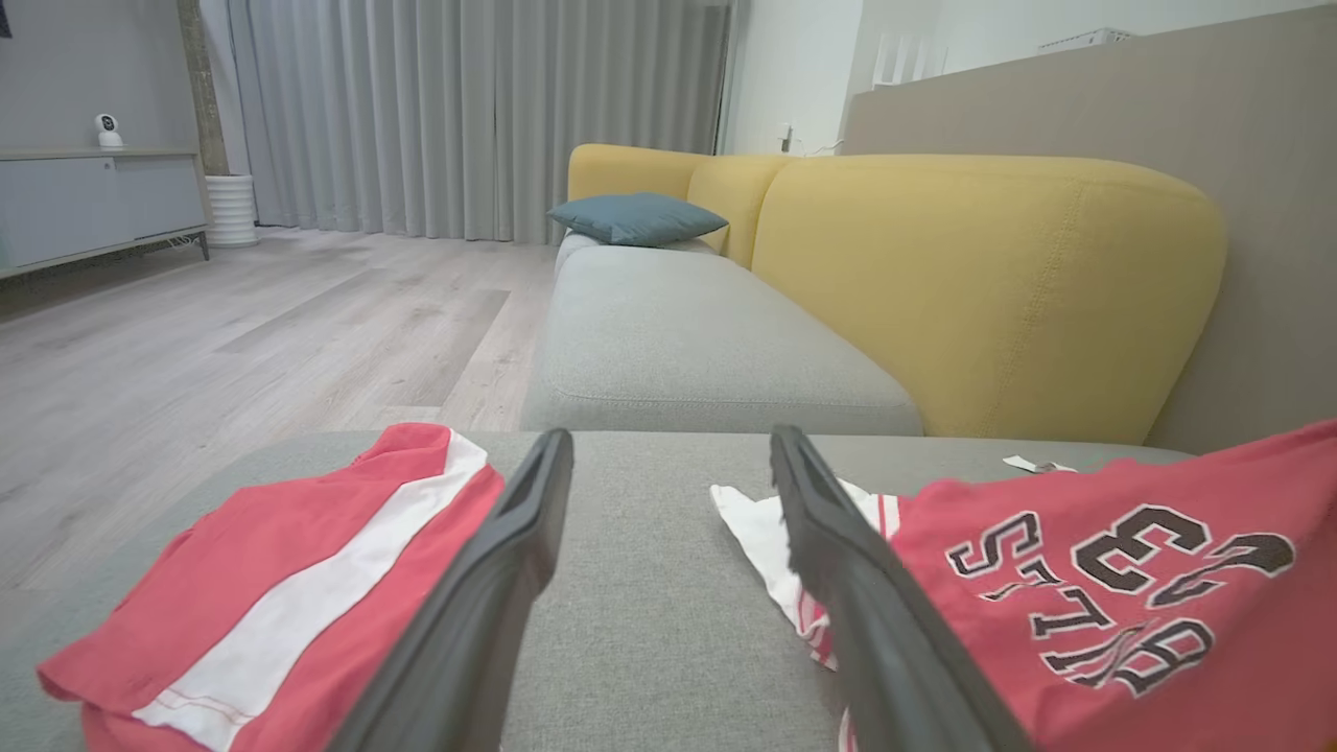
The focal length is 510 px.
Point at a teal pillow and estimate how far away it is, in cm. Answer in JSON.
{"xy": [648, 220], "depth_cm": 167.2}
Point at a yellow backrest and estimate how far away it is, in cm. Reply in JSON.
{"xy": [1014, 273], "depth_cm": 63.7}
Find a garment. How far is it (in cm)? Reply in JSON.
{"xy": [234, 654], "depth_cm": 20.9}
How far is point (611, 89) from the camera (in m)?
3.293
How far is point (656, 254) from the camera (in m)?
1.477
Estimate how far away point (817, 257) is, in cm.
118.7
